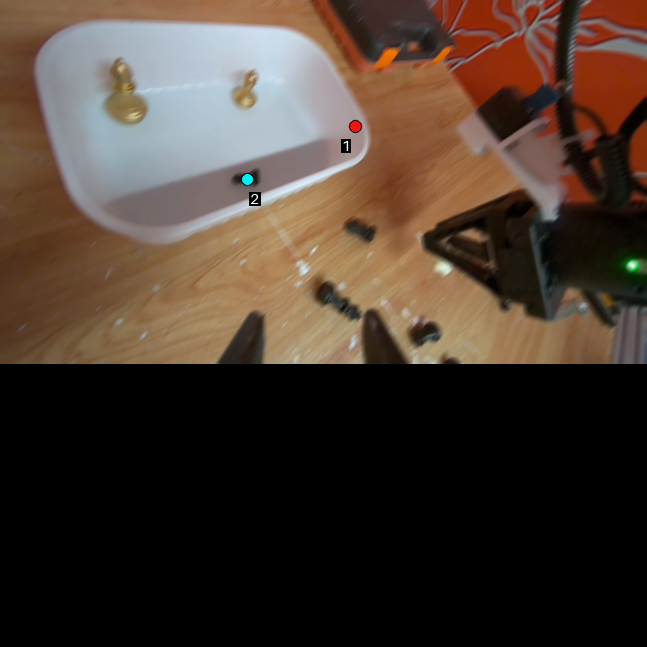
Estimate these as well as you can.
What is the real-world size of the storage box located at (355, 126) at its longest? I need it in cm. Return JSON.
{"answer_cm": 24.9}
